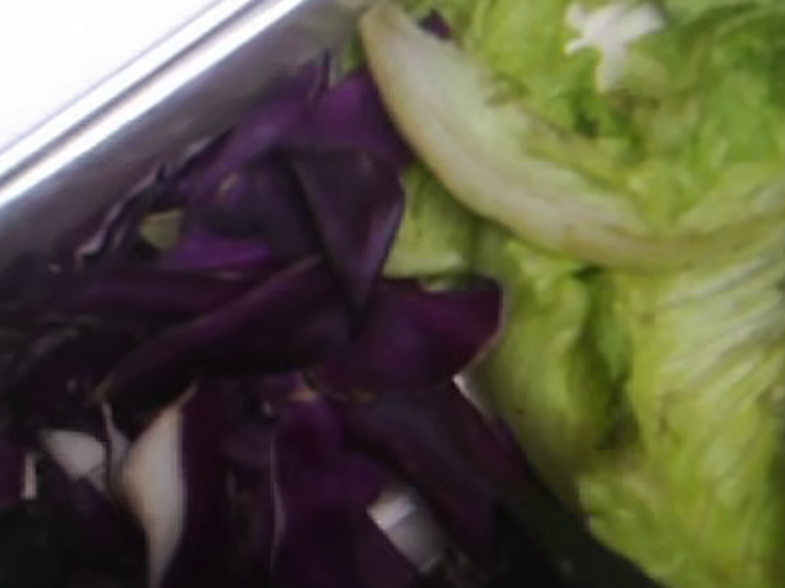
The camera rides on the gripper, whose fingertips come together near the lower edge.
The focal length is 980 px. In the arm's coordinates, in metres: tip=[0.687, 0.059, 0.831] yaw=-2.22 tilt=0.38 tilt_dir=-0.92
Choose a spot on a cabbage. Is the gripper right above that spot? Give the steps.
Cabbage: at (253, 449)
Spot straight below the gripper: (269, 544)
Offset right in the image: about -0.002 m
Offset up in the image: about 0.012 m
Image right, in the arm's axes = (cos(yaw), sin(yaw)) = (cos(-2.22), sin(-2.22)) = (-0.605, -0.797)
Image up, in the arm's axes = (-sin(yaw), cos(yaw)) = (0.797, -0.605)
Move = offset right * image right + offset up * image up = -0.002 * (-0.605, -0.797) + 0.012 * (0.797, -0.605) = (0.011, -0.006) m
Target = tip + move = (0.687, 0.059) + (0.011, -0.006) = (0.698, 0.053) m
Distance to move = sqrt(0.011^2 + (-0.006)^2) = 0.013 m
Lined up (within 0.02 m)? 0.013 < 0.02, so yes
